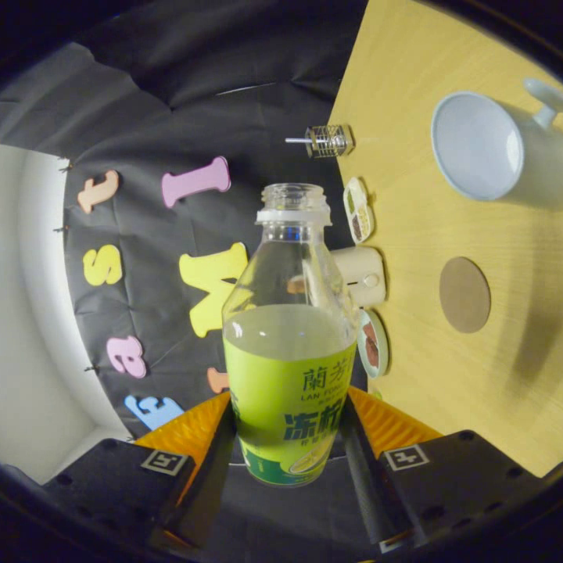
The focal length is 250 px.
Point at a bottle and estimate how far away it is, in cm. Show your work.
Position in the image: (287, 306)
Opposite edges: (223, 335), (355, 335)
Apparent size = 355 - 223 = 132 px
True size ~ 5.2 cm
Depth = focal length * true size / apparent size = 250 * 5.2 / 132 = 9.8 cm
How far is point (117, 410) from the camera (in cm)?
101.2
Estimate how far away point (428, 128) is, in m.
0.251
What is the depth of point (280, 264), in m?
0.097
